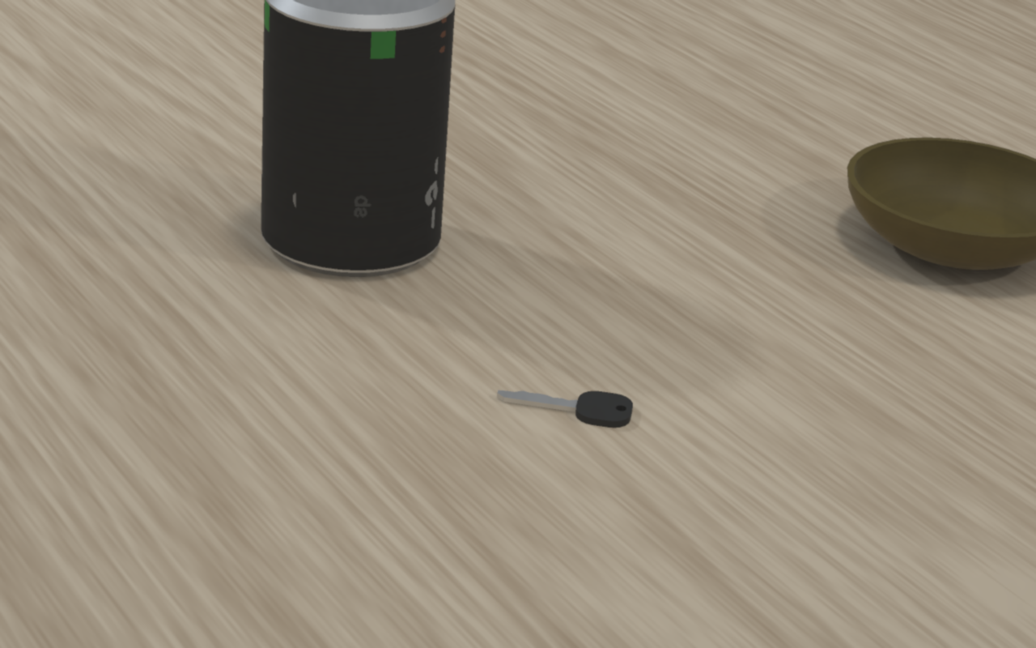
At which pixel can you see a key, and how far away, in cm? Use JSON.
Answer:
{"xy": [583, 407], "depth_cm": 72.1}

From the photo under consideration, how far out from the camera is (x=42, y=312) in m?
0.759

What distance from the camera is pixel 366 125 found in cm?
76.8

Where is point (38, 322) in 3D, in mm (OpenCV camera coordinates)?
(-179, 0, 751)

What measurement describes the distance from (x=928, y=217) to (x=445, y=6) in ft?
0.816

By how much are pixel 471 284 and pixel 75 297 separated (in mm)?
155

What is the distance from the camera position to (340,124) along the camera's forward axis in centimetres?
76.8

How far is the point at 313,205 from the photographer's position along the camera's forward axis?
2.579 ft

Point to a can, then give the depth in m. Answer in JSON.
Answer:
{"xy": [354, 132], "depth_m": 0.769}

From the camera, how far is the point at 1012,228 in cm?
88.0

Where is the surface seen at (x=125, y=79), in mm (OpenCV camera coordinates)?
(-189, -117, 968)

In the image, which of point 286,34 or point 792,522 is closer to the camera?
point 792,522

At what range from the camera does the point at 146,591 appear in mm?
610

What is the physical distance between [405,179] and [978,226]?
0.866 feet

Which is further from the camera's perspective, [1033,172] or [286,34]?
[1033,172]

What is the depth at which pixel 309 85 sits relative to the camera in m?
0.764

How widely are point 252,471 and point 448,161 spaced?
274 mm

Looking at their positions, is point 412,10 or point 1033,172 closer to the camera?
point 412,10

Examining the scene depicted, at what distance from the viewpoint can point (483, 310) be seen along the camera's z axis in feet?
2.579
